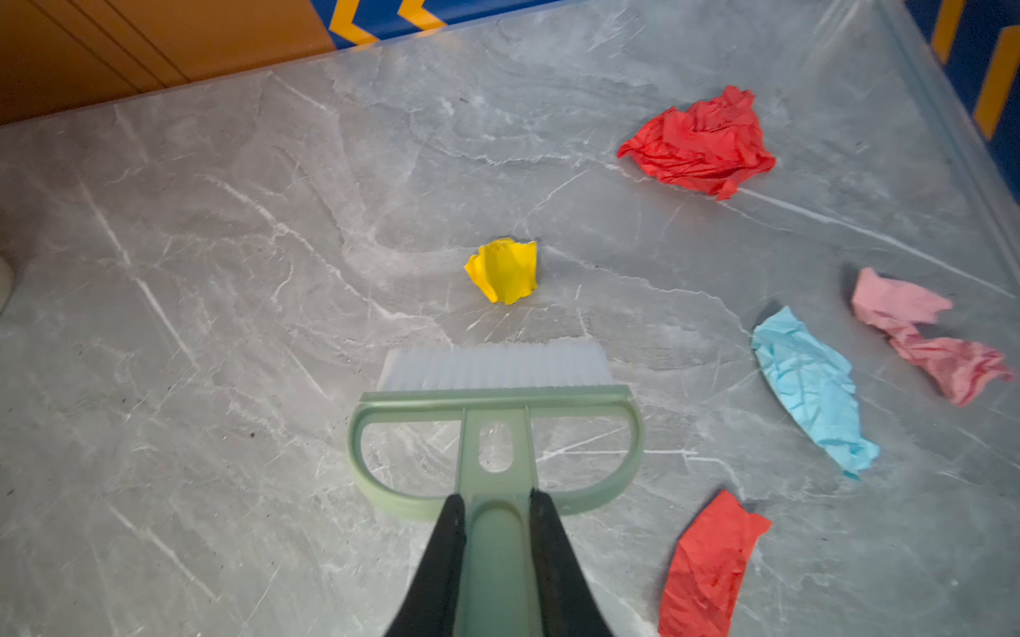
(1) Would the light blue scrap located at <805, 370> be on the left or right hand side of a person facing the camera head-on?
Options: left | right
Solution: left
(2) If a horizontal line swept down the image from its top edge, which would it touch first, the light blue scrap located at <805, 370> or the yellow paper scrap located at <501, 268>?
Options: the light blue scrap | the yellow paper scrap
Solution: the yellow paper scrap
(3) To widen the gap between the yellow paper scrap located at <501, 268> and the light blue scrap located at <805, 370> by moving only the light blue scrap located at <805, 370>, should it be shoved right or left in the image?
Options: right | left
Solution: right
